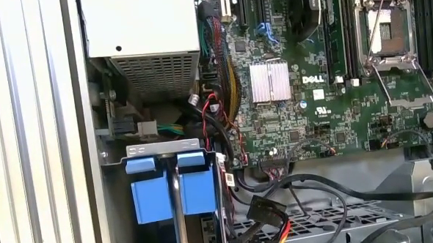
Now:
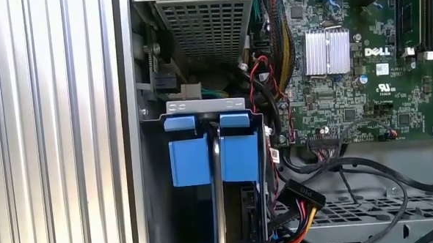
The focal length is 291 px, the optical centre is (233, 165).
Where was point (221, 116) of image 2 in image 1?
[178, 156]
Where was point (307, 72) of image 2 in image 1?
[254, 100]
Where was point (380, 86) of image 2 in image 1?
[318, 109]
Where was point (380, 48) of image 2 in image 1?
[315, 76]
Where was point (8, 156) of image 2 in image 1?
out of view
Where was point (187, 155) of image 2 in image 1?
[149, 194]
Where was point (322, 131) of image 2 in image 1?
[271, 152]
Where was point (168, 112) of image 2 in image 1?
[128, 155]
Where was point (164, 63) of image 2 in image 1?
[120, 106]
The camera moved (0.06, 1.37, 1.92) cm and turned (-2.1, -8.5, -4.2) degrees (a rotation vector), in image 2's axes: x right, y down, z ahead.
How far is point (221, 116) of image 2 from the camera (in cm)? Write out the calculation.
Match in image 1: (178, 156)
Lens distortion: small
Without the rotation = (178, 156) rotated by (2.1, 8.5, 4.2) degrees = (223, 143)
Parallax in y = 143 − 116 = 27 px
Pixels from centre = 143 − 165 = -22 px
Depth = (focal length × move down − pixels from centre × move ahead) ÷ parallax = (291 × 1.37 − (-22) × 1.92) ÷ 27 = (398.67 − (-42.24)) ÷ 27 = 440.91 ÷ 27 = 16.3 cm
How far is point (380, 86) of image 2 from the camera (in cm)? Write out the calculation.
Match in image 1: (318, 109)
Lens distortion: small
Without the rotation = (318, 109) rotated by (2.1, 8.5, 4.2) degrees = (373, 103)
Parallax in y = 103 − 86 = 17 px
Pixels from centre = 103 − 165 = -62 px
Depth = (focal length × move down − pixels from centre × move ahead) ÷ parallax = (291 × 1.37 − (-62) × 1.92) ÷ 17 = (398.67 − (-119.04)) ÷ 17 = 517.71 ÷ 17 = 30.5 cm
